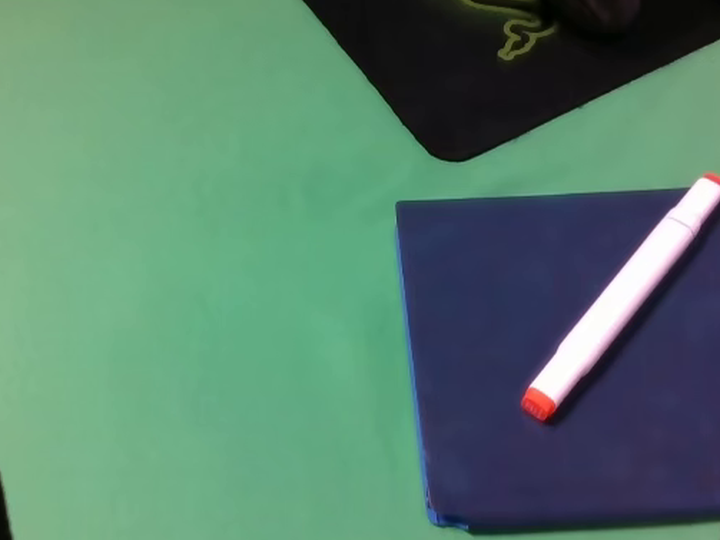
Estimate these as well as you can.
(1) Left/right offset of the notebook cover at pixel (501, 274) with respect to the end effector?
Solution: right by 77mm
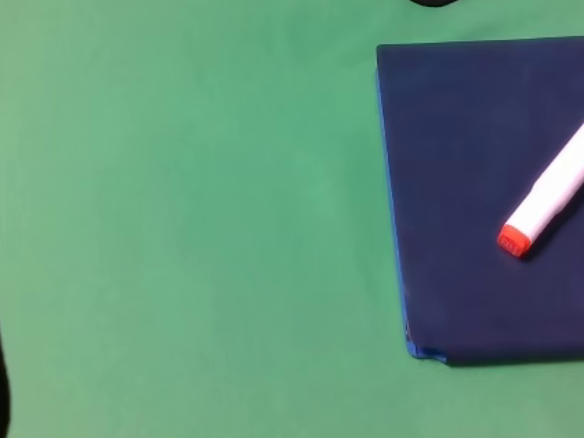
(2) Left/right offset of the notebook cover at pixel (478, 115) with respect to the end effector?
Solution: right by 77mm
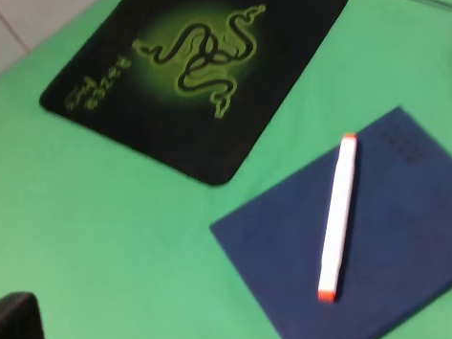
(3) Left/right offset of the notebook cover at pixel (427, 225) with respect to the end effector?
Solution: right by 137mm
